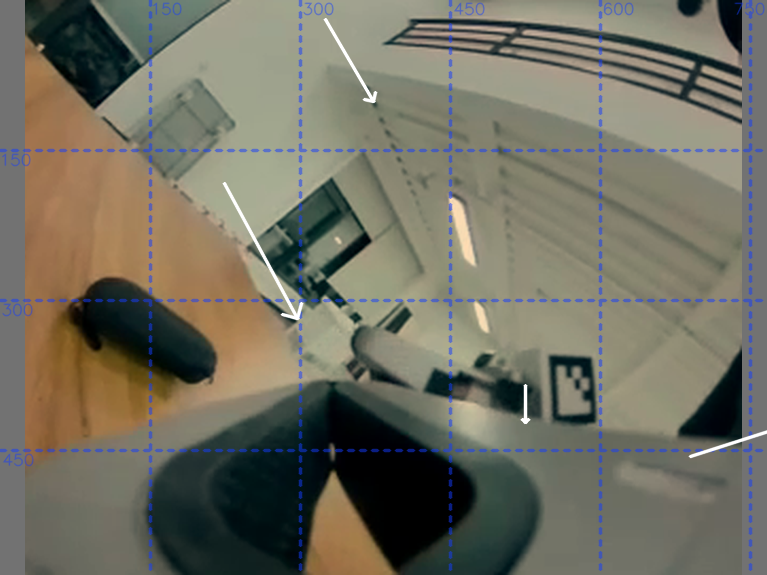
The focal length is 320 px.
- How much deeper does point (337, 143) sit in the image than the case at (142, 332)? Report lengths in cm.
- ~314 cm
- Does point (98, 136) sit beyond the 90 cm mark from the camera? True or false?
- false
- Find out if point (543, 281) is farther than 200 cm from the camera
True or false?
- true
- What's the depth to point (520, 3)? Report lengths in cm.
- ~261 cm
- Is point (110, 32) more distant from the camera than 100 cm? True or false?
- true
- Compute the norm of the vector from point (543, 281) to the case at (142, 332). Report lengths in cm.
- ~342 cm
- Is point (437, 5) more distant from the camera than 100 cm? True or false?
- true
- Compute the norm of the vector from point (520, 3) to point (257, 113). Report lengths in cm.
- ~314 cm
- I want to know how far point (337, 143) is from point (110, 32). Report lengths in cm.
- ~265 cm
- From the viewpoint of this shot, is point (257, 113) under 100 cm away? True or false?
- false
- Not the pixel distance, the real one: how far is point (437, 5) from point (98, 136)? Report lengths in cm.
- ~411 cm
